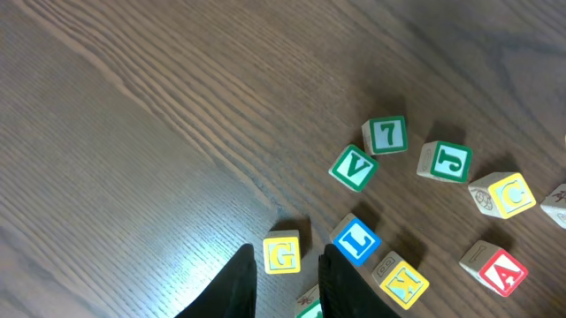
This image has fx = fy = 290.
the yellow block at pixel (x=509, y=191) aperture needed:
3.1 centimetres
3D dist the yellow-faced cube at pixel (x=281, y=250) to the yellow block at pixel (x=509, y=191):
19.5 centimetres
